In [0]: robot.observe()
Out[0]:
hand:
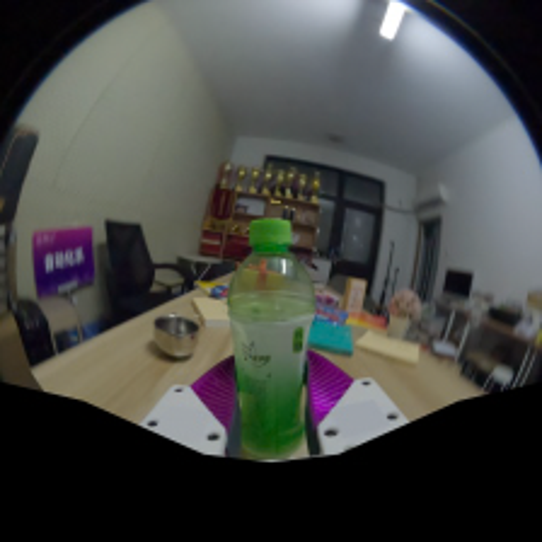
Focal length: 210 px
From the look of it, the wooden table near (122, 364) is twenty-four centimetres from the camera.
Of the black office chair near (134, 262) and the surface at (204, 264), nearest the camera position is the black office chair near (134, 262).
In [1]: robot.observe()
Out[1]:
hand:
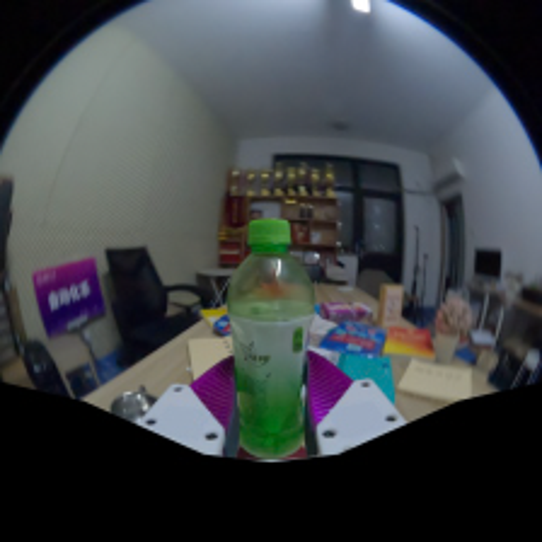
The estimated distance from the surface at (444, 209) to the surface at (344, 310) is three hundred seventy centimetres.
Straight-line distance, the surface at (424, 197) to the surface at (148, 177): four hundred eighteen centimetres.
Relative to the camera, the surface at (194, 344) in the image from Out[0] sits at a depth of thirty-one centimetres.
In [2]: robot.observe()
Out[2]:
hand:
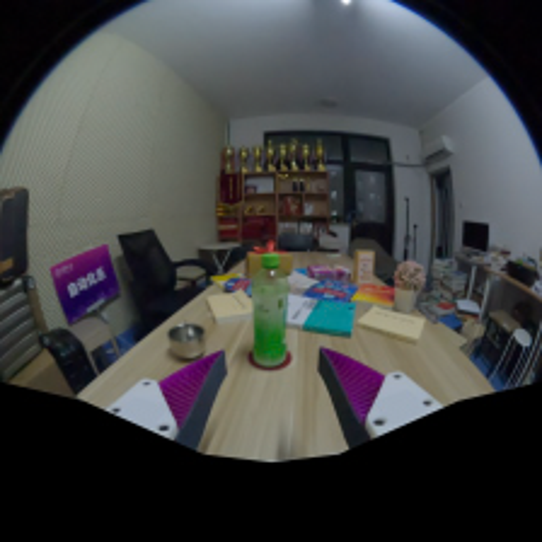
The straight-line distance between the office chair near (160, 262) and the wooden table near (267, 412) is one hundred fifty-six centimetres.
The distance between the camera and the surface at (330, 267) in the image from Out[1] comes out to two hundred seventy-six centimetres.
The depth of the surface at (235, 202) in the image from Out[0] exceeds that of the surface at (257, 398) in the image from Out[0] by three hundred twenty-two centimetres.
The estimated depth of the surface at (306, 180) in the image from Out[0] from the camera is three hundred forty-three centimetres.
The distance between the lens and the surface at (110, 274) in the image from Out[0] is one hundred one centimetres.
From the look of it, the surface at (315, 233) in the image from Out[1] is three hundred eight centimetres from the camera.
